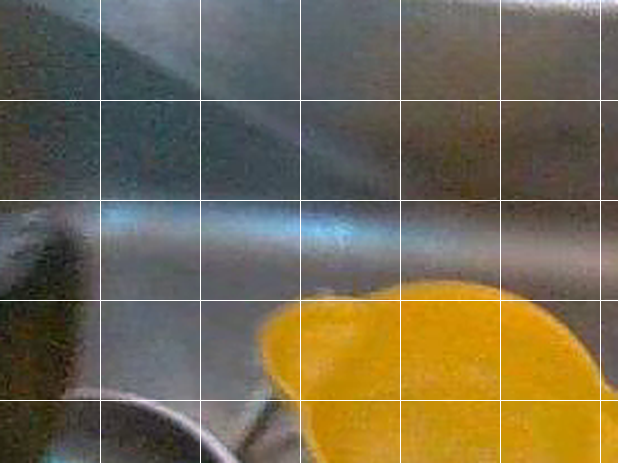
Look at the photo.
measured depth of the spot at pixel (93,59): 0.38 m.
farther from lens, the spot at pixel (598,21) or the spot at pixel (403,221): The spot at pixel (403,221).
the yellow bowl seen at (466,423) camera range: 0.30 m.
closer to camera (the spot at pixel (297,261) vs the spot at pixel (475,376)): The spot at pixel (475,376).
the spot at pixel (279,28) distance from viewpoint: 0.35 m.
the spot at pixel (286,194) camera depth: 0.40 m.
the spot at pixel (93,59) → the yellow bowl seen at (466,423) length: 0.21 m.
